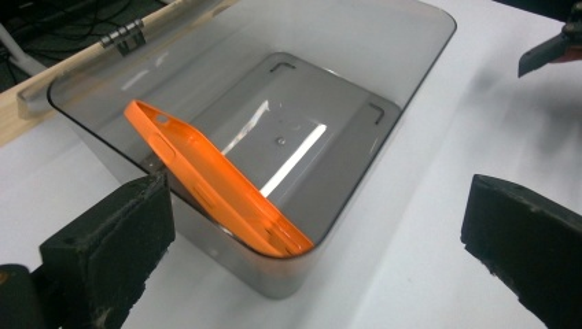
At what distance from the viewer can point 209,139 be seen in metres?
0.269

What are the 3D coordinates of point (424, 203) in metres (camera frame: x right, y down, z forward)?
(0.111, 0.032, 0.246)

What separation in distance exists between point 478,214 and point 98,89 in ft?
0.736

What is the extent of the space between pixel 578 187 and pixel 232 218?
0.308 m

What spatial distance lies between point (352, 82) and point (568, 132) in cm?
22.4

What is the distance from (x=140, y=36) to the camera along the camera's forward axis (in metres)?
0.197

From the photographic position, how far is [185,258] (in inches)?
8.30

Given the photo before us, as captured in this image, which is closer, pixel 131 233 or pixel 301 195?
pixel 131 233

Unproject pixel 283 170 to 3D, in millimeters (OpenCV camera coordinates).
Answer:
(-6, 5, 255)

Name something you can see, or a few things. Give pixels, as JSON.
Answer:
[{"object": "grey bin", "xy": [385, 130]}, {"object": "orange phone case", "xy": [213, 181]}]

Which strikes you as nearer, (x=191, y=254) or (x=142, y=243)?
(x=142, y=243)

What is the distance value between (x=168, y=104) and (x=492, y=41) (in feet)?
1.320

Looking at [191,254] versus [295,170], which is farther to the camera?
[295,170]

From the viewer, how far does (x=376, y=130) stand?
0.285 m

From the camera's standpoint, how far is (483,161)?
10.81 inches

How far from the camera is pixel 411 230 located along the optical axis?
0.763 feet

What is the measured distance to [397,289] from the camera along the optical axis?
0.208 m

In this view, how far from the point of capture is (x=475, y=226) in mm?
83
